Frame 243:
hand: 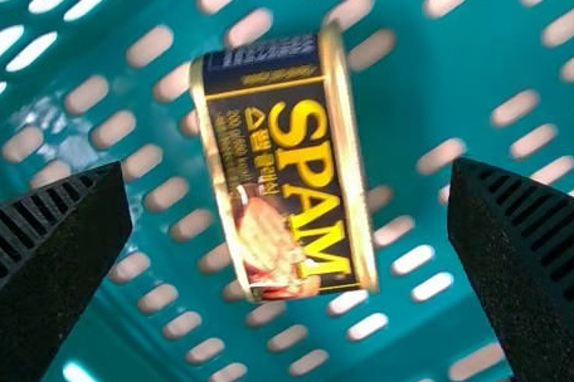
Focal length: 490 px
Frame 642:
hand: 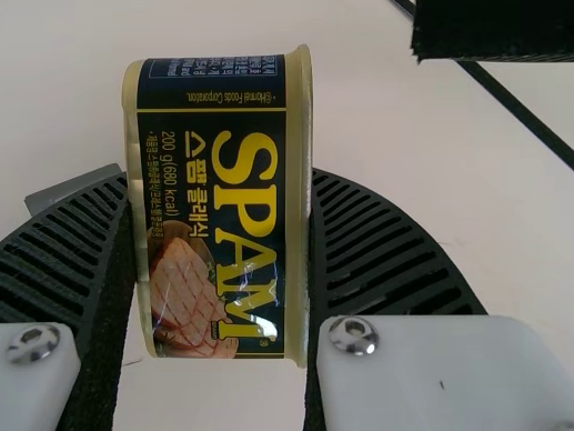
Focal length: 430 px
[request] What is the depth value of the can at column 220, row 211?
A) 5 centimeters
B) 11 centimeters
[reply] B
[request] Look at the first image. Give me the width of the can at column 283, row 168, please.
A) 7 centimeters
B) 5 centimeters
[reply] B
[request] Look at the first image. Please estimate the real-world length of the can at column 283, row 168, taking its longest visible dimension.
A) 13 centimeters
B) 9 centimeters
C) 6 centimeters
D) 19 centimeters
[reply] B
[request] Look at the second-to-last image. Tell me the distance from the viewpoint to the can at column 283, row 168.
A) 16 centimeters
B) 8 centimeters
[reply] A
